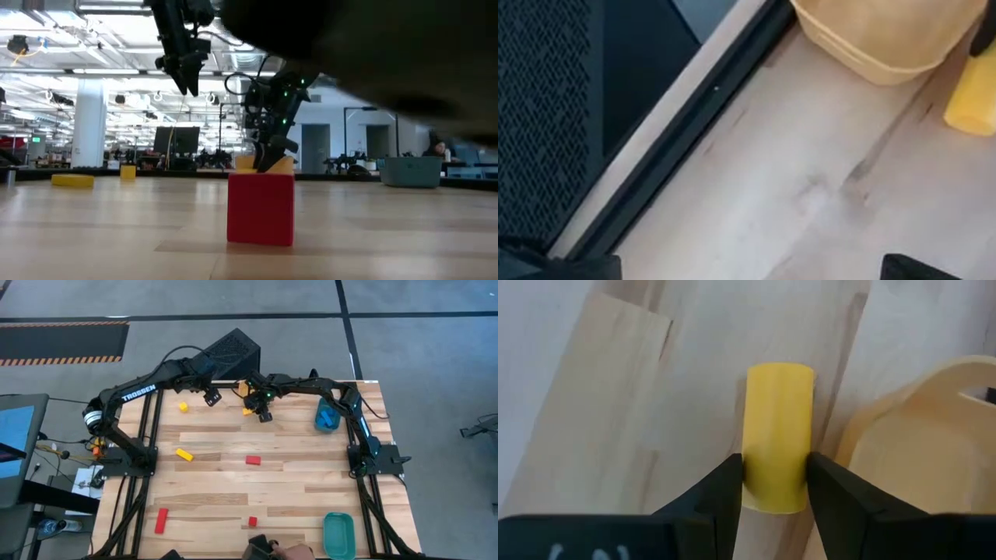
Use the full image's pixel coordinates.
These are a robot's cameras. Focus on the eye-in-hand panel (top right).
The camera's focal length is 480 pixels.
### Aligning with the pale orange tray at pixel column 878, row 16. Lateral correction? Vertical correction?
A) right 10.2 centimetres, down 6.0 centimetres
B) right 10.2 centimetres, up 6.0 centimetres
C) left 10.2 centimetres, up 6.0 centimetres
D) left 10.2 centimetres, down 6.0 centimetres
B

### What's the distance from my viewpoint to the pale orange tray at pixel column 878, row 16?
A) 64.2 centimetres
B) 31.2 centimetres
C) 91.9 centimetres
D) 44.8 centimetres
B

